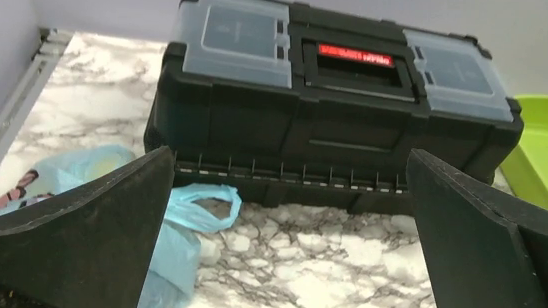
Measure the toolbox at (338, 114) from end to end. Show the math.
Real size ≈ 38.3 cm
Opposite edges: (159, 78), (511, 150)
Apparent size = √((511 − 159)² + (150 − 78)²) = 359 px
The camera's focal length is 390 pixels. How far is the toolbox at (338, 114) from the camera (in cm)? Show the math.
Depth = focal length × real size ÷ apparent size = 390 × 38.3 ÷ 359 = 41.6 cm
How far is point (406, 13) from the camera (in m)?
0.675
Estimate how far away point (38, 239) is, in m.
0.076
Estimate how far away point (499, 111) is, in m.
0.437
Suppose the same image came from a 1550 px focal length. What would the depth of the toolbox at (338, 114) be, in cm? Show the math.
Depth = focal length × real size ÷ apparent size = 1550 × 38.3 ÷ 359 = 165.4 cm
